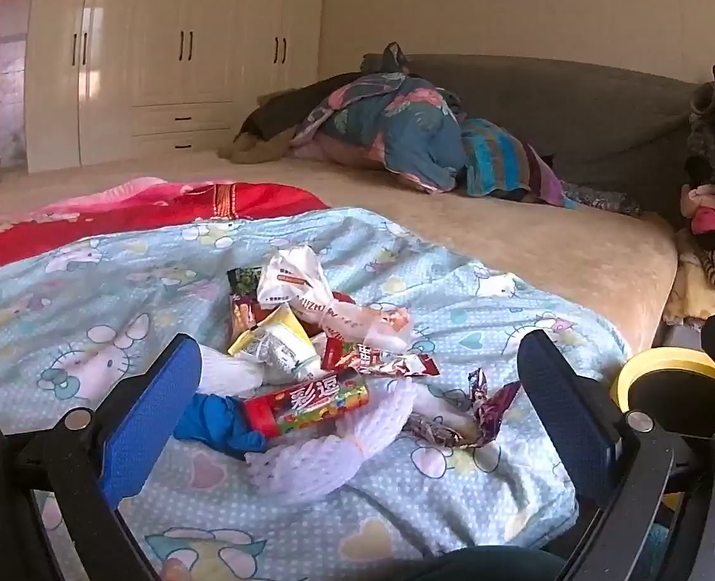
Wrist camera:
**Question:** How far back from the lens is the spot at (x=528, y=434)? Use a full sentence.
**Answer:** The spot at (x=528, y=434) sits 11.4 inches from the camera.

**Question:** How far off is the spot at (x=181, y=107) from whoever took this picture? Use a full sentence.
**Answer:** The camera sees the spot at (x=181, y=107) at a depth of 92.8 inches.

**Question:** What depth would a depth sensor at the camera report for the spot at (x=274, y=246)? Use a full sentence.
**Answer:** From the viewpoint of this photo, the spot at (x=274, y=246) is 25.0 inches away.

**Question:** Relative to the camera, is the spot at (x=659, y=313) nearer than the spot at (x=373, y=427)? Answer yes or no.
**Answer:** No

